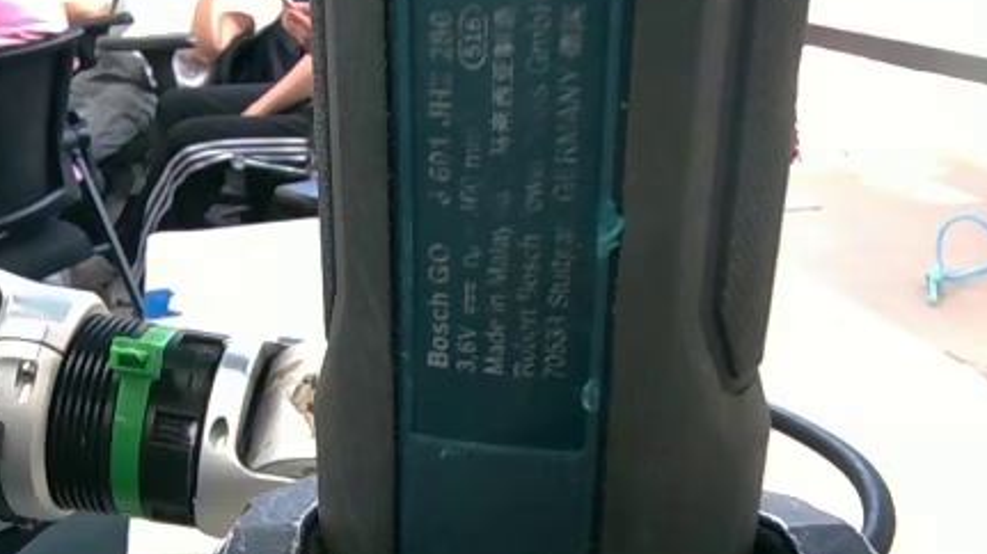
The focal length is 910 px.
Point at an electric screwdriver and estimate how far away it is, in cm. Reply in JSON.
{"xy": [555, 154], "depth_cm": 5.7}
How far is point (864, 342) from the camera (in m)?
0.450
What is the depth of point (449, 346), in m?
0.062
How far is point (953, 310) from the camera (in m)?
0.484
